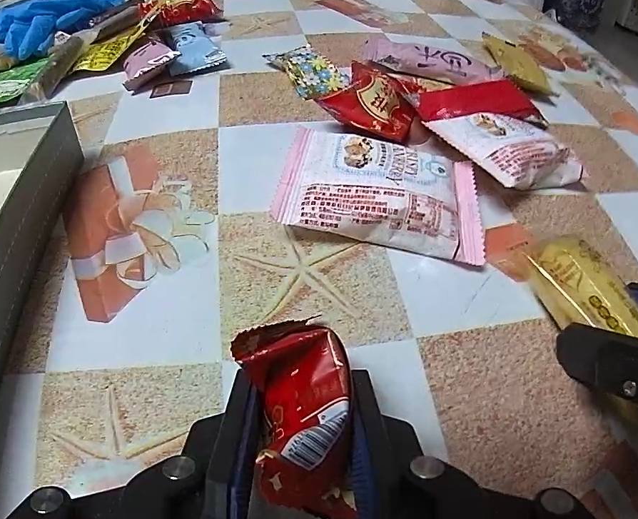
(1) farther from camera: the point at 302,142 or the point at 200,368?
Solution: the point at 302,142
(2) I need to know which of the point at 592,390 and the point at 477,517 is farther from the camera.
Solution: the point at 592,390
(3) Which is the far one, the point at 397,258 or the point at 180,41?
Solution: the point at 180,41
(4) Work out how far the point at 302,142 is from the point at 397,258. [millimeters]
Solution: 65 millimeters
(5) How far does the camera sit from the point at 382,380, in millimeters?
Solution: 129 millimeters
